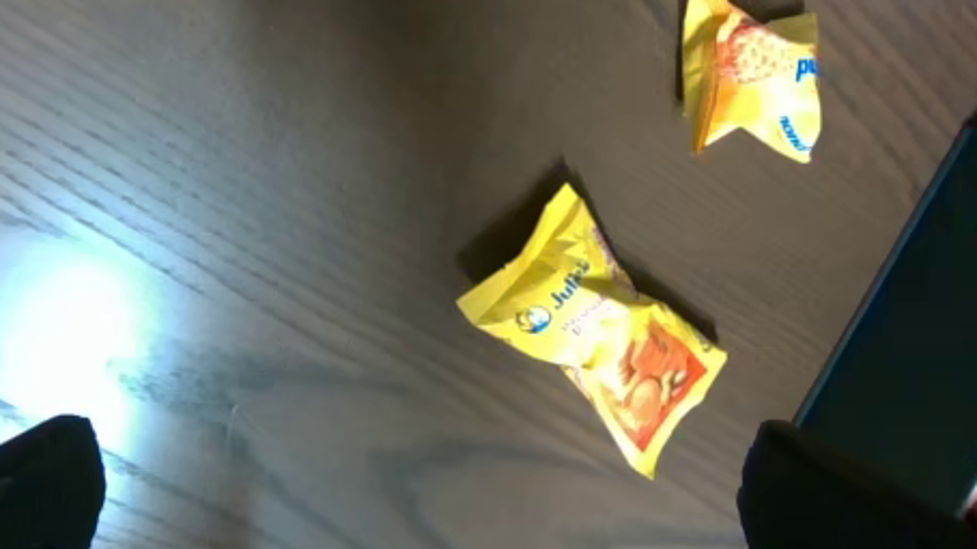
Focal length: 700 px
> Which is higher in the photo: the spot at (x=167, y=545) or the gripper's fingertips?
The gripper's fingertips.
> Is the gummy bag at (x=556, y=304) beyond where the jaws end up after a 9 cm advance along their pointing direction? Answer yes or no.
Yes.
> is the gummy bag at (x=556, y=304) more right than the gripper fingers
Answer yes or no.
Yes.
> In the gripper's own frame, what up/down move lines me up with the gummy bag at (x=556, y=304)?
Down 8.0 cm.
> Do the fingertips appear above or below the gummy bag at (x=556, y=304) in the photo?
Below.
